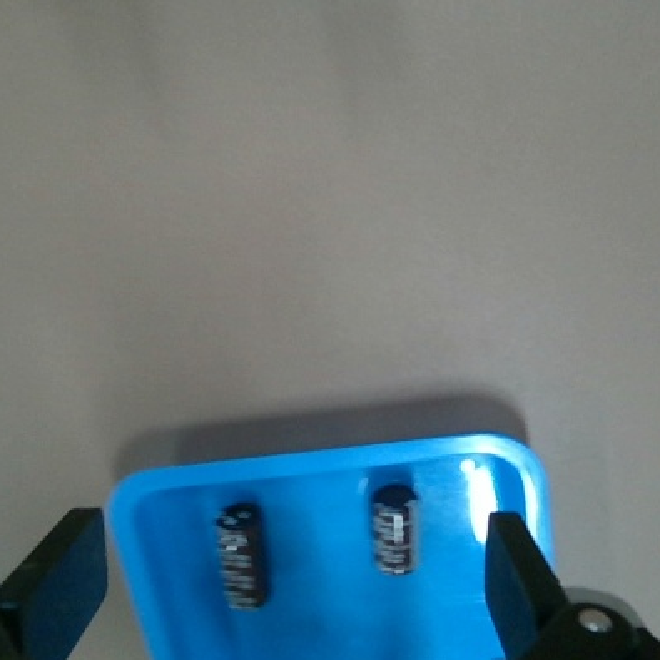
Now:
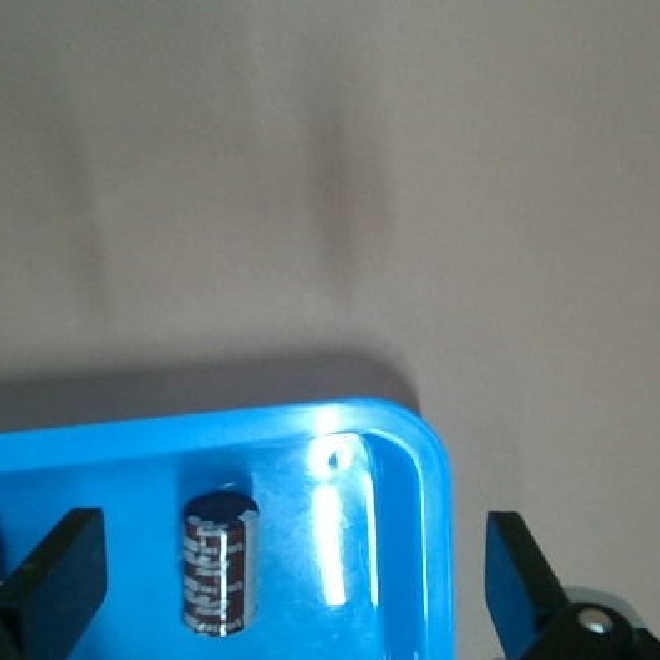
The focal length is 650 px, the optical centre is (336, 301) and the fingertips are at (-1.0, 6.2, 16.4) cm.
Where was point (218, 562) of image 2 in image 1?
[393, 532]
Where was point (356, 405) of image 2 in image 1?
[479, 437]
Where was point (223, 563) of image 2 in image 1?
[396, 533]
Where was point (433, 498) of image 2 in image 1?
[534, 496]
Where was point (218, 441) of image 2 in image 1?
[389, 460]
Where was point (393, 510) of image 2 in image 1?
[509, 500]
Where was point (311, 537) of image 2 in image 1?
[455, 514]
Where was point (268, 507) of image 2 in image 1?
[425, 494]
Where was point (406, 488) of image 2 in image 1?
[517, 488]
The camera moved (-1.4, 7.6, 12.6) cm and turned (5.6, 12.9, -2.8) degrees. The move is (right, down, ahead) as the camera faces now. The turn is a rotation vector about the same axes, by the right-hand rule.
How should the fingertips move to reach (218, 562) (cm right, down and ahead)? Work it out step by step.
In image 1: (393, 532)
Lens distortion: small
With the camera's turn undone = (393, 532) rotated by (-5.6, -12.9, 2.8) degrees = (232, 608)
Parallax in y = 608 − 562 = 46 px
Pixels from centre = 608 − 301 = 307 px
Depth = (focal length × move down − pixels from centre × move ahead) ÷ parallax = (650 × 7.6 − 307 × 12.6) ÷ 46 = (4940 − 3868.2) ÷ 46 = 1071.8 ÷ 46 = 23.3 cm
Right of the camera = (x − centre x) × depth ÷ focal length = (218 − 336) × 23.3 ÷ 650 = -4.2 cm
Down from the camera = (y − centre y) × depth ÷ focal length = (562 − 301) × 23.3 ÷ 650 = 9.4 cm
From the fingertips = (right, down, depth) − fingertips = (-4.2, 9.4, 23.3) − (-1.0, 6.2, 16.4) = (-3.2, 3.2, 6.9) cm
If I closed now, would that point be between the fingertips? no
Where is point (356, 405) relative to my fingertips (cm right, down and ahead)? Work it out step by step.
In image 1: (479, 437)
Lens distortion: small
With the camera's turn undone = (479, 437) rotated by (-5.6, -12.9, 2.8) degrees = (324, 505)
Parallax in y = 505 − 405 = 100 px
Pixels from centre = 505 − 301 = 204 px
Depth = (focal length × move down − pixels from centre × move ahead) ÷ parallax = (650 × 7.6 − 204 × 12.6) ÷ 100 = (4940 − 2570.4) ÷ 100 = 2369.6 ÷ 100 = 23.7 cm
Right of the camera = (x − centre x) × depth ÷ focal length = (356 − 336) × 23.7 ÷ 650 = 0.7 cm
Down from the camera = (y − centre y) × depth ÷ focal length = (405 − 301) × 23.7 ÷ 650 = 3.8 cm
From the fingertips = (right, down, depth) − fingertips = (0.7, 3.8, 23.7) − (-1.0, 6.2, 16.4) = (1.7, -2.4, 7.3) cm
If I closed now, would that point be between the fingertips? no
